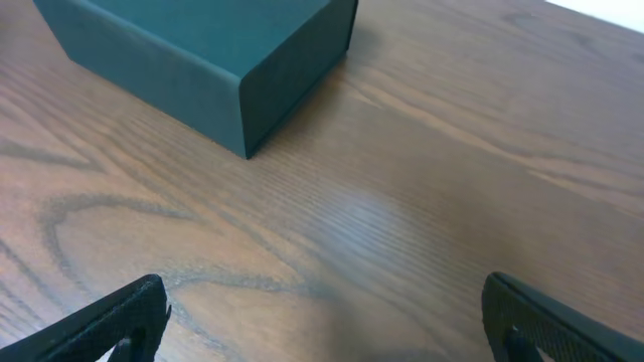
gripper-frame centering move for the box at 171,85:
10.9 centimetres to the left / 3.5 centimetres up
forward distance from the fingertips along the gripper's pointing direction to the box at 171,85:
17.2 centimetres
